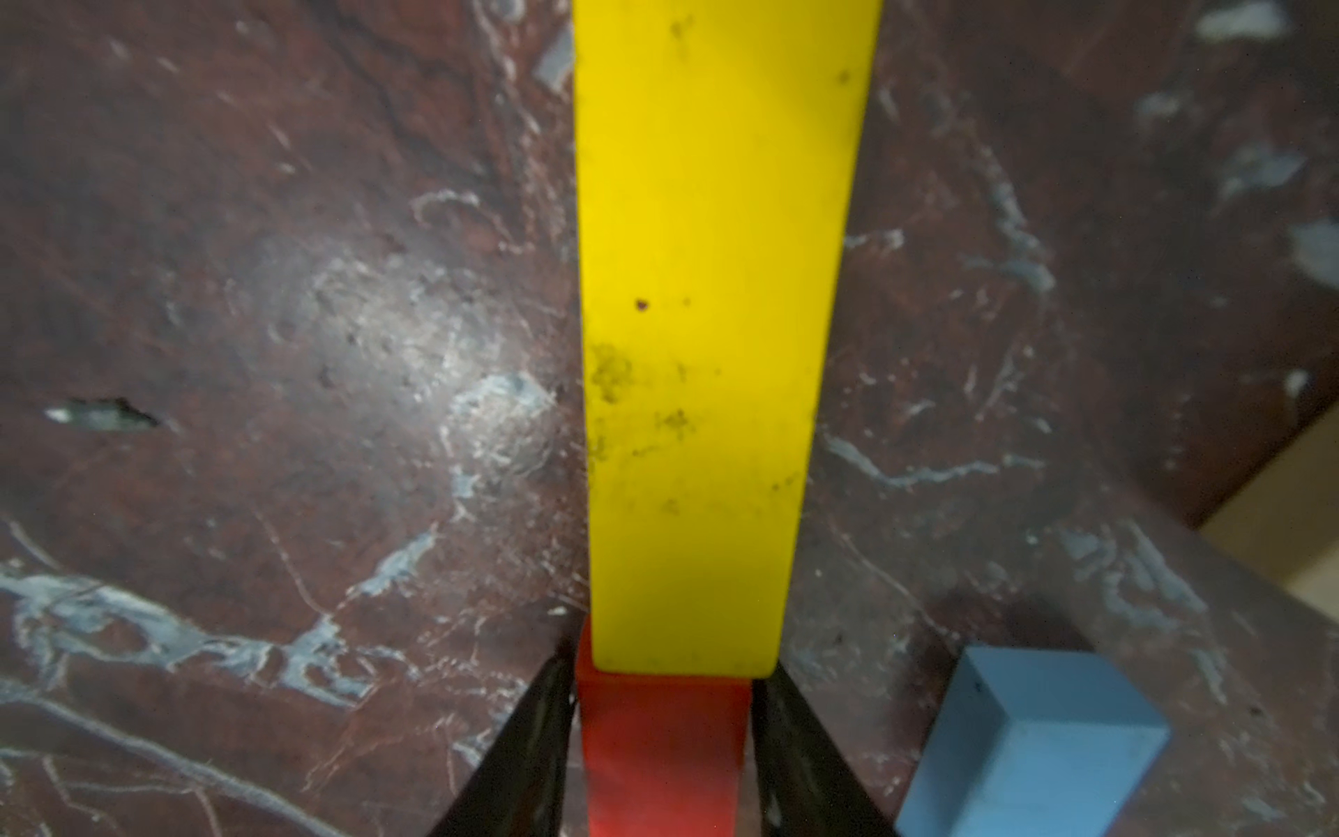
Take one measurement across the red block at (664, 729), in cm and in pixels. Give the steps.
Real size ≈ 2.9 cm
Edges: (581, 729), (748, 729)
Size in pixels = 748 − 581 = 167 px
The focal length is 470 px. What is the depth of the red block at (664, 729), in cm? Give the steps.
Distance from the camera = focal length × real size / size in pixels = 470 × 2.9 / 167 = 8.2 cm
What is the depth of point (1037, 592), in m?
0.089
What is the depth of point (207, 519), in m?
0.086
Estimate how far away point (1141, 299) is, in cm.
6.9
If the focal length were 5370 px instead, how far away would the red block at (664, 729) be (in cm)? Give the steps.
Distance from the camera = focal length × real size / size in pixels = 5370 × 2.9 / 167 = 93.3 cm
